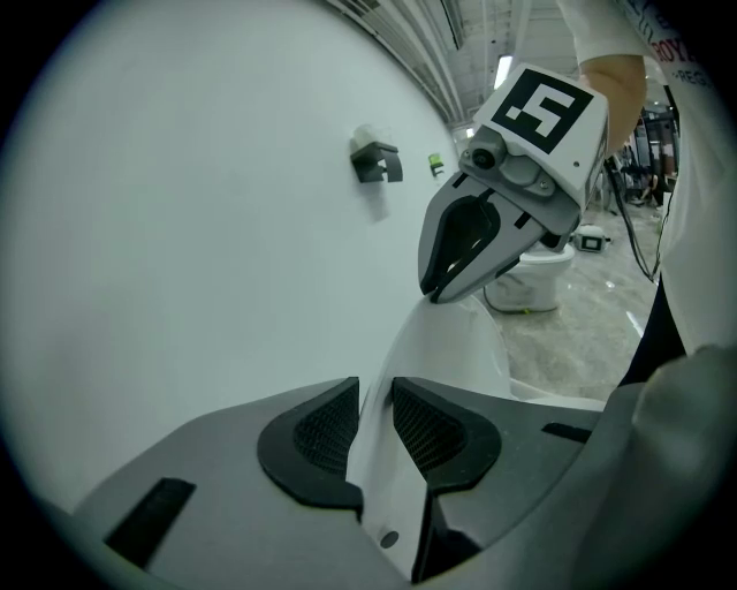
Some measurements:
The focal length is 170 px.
Find the distance between the spot at x=410, y=163 and the camera.
37 in
I want to know how far the wall bracket at x=379, y=165 is from the camera.
20 in
